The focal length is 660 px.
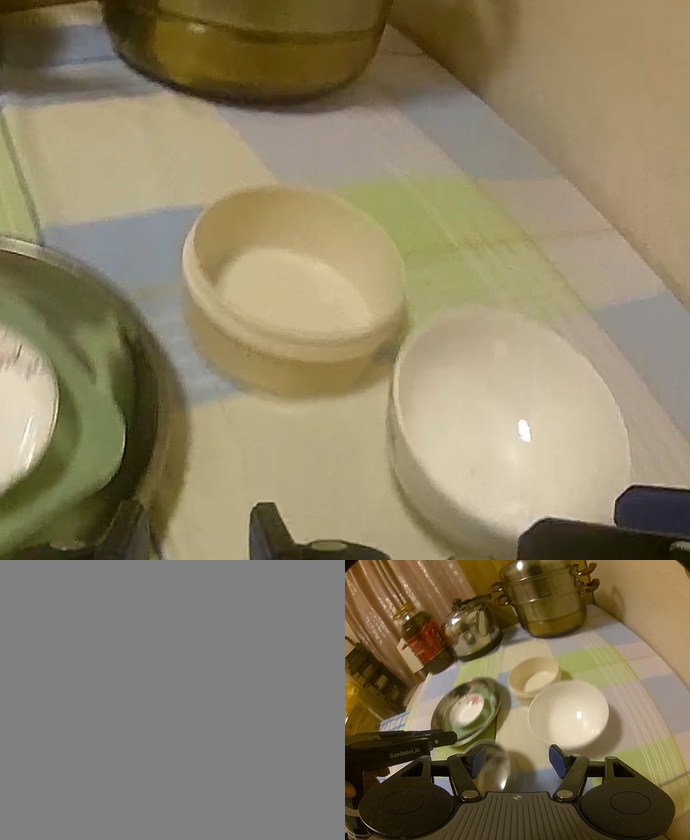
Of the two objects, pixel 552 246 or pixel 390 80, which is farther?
pixel 390 80

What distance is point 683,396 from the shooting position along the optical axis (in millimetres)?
438

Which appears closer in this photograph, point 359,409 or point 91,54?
point 359,409

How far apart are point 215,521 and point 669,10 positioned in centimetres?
52.6

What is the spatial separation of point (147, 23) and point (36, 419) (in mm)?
346

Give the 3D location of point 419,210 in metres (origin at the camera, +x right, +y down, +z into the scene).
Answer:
(0.057, -0.053, 0.493)

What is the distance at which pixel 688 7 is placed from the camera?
1.525 feet

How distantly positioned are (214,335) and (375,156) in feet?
0.868

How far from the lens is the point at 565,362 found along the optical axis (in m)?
0.326

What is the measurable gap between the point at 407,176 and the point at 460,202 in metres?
0.046

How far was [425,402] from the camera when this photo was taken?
0.302m

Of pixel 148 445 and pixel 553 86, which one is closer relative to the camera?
pixel 148 445

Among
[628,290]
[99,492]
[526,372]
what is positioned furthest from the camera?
[628,290]

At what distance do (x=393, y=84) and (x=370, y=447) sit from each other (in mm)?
422

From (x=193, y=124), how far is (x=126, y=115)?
0.176 feet

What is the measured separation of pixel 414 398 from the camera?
0.295 m

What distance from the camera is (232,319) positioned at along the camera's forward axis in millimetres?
305

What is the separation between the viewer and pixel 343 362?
0.325 meters

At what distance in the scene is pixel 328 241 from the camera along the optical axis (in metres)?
0.396

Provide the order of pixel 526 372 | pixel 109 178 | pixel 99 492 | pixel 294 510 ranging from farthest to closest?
pixel 109 178, pixel 526 372, pixel 294 510, pixel 99 492

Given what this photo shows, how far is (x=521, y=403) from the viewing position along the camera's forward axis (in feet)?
1.068

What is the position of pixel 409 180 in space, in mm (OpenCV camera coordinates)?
(52, -79, 520)

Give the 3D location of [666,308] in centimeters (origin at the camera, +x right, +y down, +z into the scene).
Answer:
(27.5, 1.6, 51.0)
